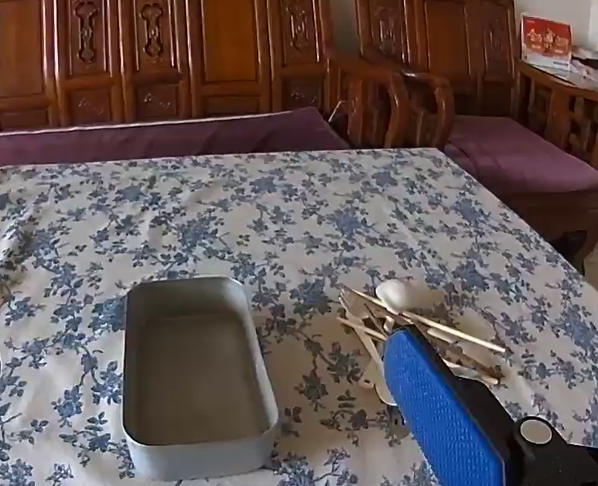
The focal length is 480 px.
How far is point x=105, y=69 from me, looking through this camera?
approximately 136.1 cm

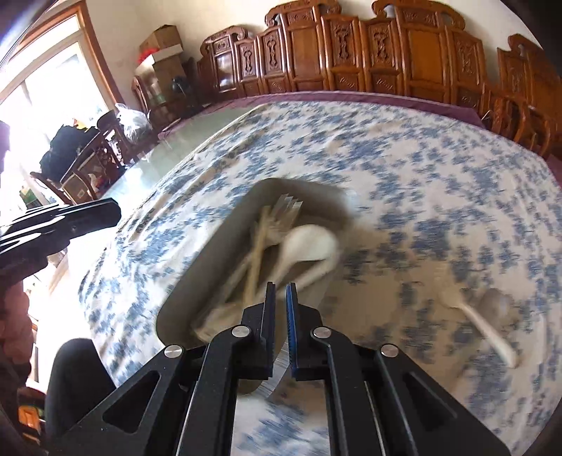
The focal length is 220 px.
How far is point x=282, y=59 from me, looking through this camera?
approximately 104.4 cm

